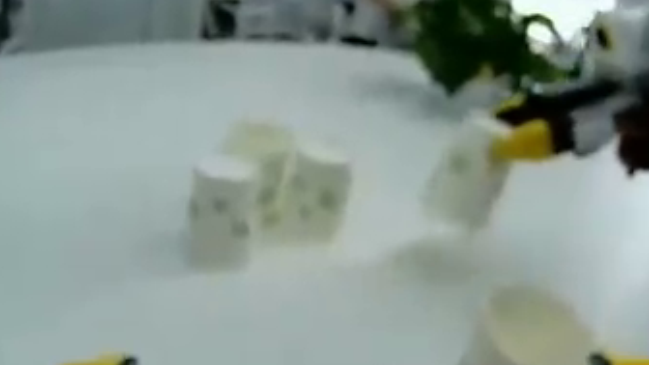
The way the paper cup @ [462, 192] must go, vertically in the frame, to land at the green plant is up.
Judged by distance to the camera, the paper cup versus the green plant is closer.
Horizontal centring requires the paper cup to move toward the left.
